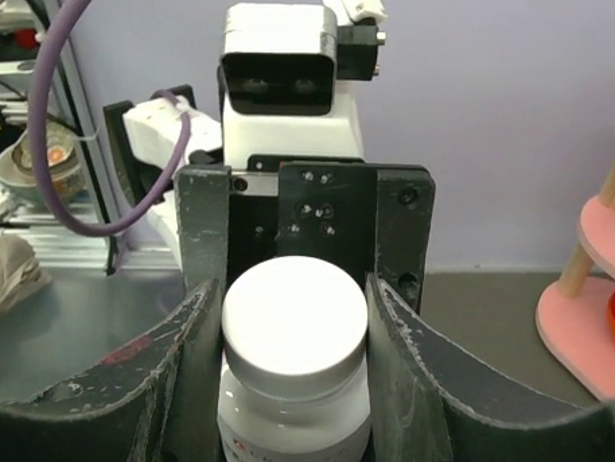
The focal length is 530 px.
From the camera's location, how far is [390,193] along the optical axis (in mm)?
198

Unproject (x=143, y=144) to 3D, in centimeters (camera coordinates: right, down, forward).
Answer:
(-15.8, -8.3, 50.5)

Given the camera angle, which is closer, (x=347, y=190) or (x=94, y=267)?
(x=347, y=190)

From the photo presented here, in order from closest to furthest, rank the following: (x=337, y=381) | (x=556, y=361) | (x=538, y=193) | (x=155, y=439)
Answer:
(x=155, y=439) → (x=337, y=381) → (x=556, y=361) → (x=538, y=193)

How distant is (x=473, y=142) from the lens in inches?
28.43

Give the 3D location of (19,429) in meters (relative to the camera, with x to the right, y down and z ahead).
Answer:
(-0.022, 0.015, 0.040)

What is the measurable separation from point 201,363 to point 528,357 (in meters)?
0.713

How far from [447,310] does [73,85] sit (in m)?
0.592

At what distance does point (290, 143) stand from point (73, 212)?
32.21 inches

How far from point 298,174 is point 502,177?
625 mm

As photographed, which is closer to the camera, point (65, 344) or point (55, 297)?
point (65, 344)

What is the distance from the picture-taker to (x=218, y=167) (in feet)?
0.673

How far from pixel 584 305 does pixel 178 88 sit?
2.016ft

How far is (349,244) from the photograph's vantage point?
0.716 ft

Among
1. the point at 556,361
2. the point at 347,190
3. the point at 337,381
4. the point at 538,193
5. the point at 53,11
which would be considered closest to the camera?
the point at 337,381

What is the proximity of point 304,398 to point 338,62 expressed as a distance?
4.96 inches

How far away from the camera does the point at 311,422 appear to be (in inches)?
5.62

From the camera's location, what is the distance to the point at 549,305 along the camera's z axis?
74.1cm

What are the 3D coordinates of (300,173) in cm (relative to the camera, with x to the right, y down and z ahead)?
(-0.3, -2.3, 21.0)

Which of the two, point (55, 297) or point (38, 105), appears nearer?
point (38, 105)

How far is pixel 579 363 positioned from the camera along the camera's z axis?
671 mm

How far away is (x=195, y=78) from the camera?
2.183 feet

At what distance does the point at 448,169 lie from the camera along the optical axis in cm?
75.4
